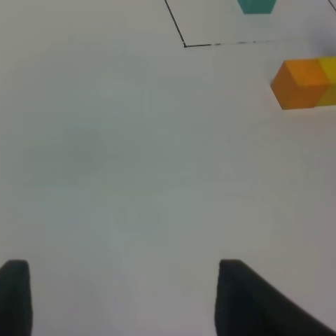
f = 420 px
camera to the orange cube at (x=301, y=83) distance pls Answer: It's 0.452 metres away.
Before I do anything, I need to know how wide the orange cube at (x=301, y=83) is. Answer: roughly 0.063 metres
